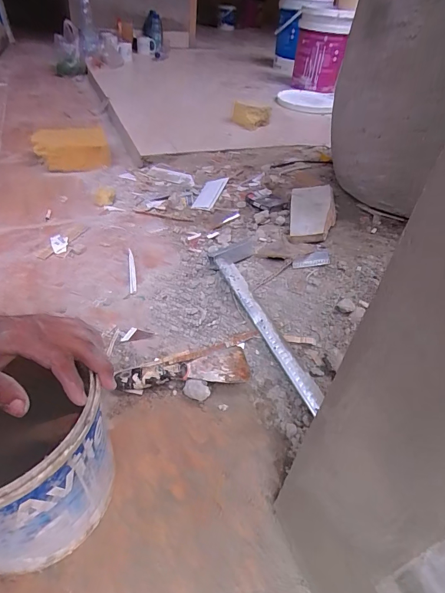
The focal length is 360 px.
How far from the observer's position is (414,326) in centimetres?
19.8

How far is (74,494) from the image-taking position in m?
0.336

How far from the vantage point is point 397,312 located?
0.670 ft

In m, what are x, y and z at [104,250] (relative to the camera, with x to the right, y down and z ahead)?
(-0.256, -0.100, 0.769)

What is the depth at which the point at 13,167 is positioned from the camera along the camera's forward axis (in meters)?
1.014

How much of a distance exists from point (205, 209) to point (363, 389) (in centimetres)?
71.8

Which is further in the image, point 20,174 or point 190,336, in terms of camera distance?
point 20,174

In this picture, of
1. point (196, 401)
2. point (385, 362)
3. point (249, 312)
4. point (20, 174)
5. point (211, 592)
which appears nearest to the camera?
point (385, 362)

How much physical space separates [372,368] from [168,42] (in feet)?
7.965

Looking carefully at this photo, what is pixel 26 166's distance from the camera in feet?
3.300

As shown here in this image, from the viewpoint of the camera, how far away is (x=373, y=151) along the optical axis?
0.754m

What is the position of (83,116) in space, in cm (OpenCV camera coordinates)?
(-52.1, -67.5, 131.4)

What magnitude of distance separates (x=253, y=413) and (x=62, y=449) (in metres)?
0.301

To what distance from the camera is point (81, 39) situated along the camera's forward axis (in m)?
1.732

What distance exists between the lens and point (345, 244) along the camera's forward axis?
741 mm

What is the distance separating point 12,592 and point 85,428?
211 millimetres

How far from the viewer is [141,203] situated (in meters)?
0.911

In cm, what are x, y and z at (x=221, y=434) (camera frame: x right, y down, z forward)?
(-0.2, 19.2, 50.3)

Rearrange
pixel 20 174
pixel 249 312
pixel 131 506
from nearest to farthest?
1. pixel 131 506
2. pixel 249 312
3. pixel 20 174

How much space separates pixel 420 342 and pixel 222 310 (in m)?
0.454

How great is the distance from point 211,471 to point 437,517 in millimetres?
303

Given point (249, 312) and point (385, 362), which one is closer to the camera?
point (385, 362)

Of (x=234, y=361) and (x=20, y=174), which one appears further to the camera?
(x=20, y=174)
